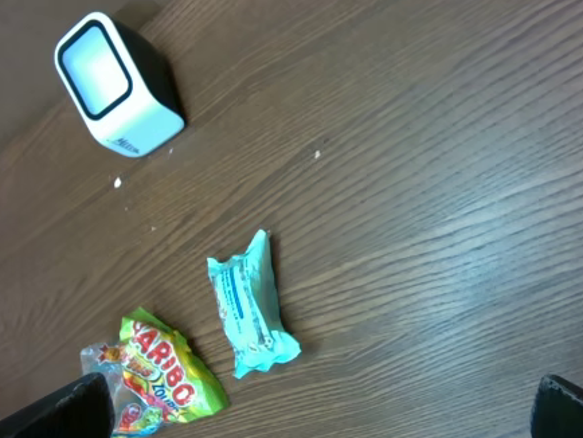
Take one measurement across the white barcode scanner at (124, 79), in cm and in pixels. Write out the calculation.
Real size ≈ 10.7 cm
Edges: (77, 105), (164, 59)
Apparent size = √((164 - 77)² + (105 - 59)²) = 98 px
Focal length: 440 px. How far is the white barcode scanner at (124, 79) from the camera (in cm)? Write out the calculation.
Distance = focal length · real size / apparent size = 440 · 10.7 / 98 = 48.0 cm
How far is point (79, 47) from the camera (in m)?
0.444
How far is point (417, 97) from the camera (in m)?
0.372
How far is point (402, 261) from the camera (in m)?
0.366
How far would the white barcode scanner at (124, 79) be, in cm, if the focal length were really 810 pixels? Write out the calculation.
Distance = focal length · real size / apparent size = 810 · 10.7 / 98 = 88.4 cm
